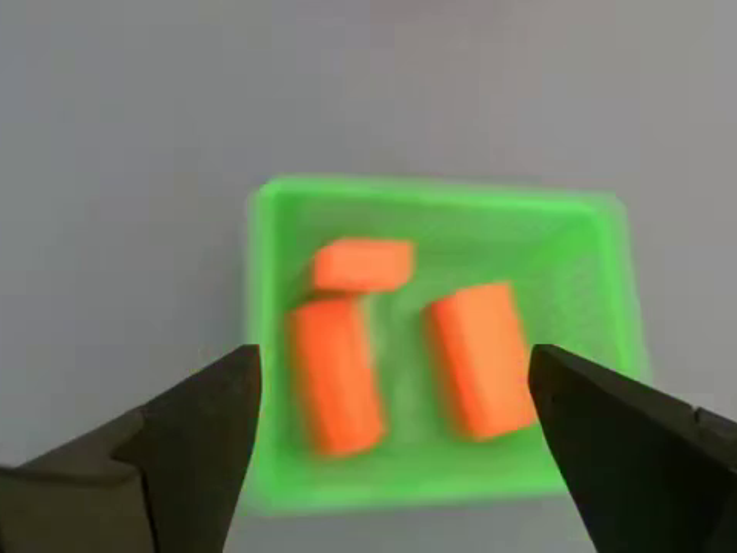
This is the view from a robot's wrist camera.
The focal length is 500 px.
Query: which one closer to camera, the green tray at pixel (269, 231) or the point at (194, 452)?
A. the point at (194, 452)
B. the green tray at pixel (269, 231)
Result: A
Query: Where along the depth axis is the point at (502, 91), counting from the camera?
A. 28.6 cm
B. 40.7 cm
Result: A
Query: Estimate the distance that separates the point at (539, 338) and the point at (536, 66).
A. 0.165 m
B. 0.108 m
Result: A
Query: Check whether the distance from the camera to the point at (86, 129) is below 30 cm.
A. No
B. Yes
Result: B
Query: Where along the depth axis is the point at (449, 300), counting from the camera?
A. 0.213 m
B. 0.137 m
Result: A
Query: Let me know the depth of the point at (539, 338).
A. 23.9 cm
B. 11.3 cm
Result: A
